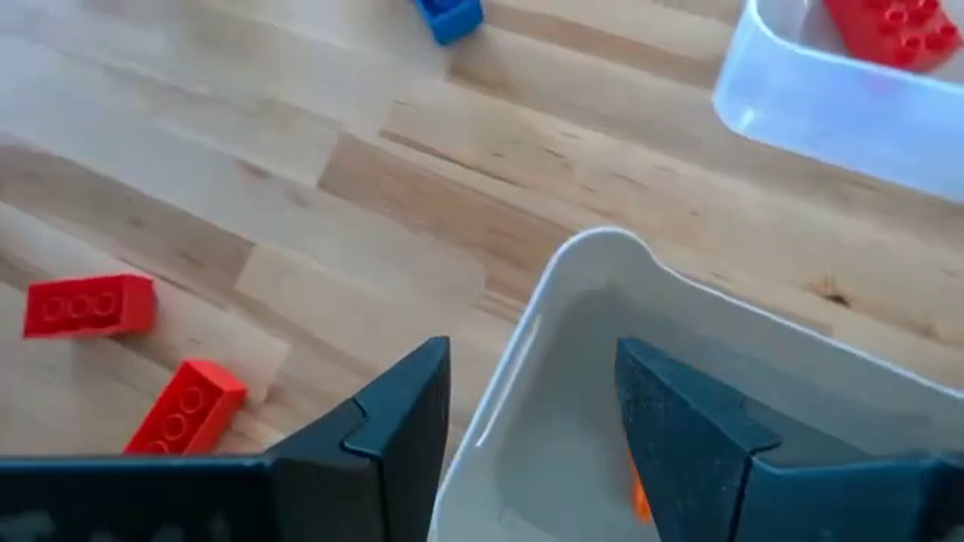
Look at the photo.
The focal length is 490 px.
To face the white bin at pixel x=536, y=484 head-on, the arm should shift in its camera frame down.
Projected onto the approach axis, the distance from the fingertips to the red block at pixel x=98, y=306 comes to 6.1 inches.
The arm brings its fingertips to the blue block at pixel x=457, y=21 by translating the gripper 1.2 inches left, 3.7 inches up and 8.8 inches forward.
From the hand's current position, the red block at pixel x=98, y=306 is to the left.
Depth-wise, along the approach, the white bin at pixel x=536, y=484 lies in front of the fingers by 3.9 inches.
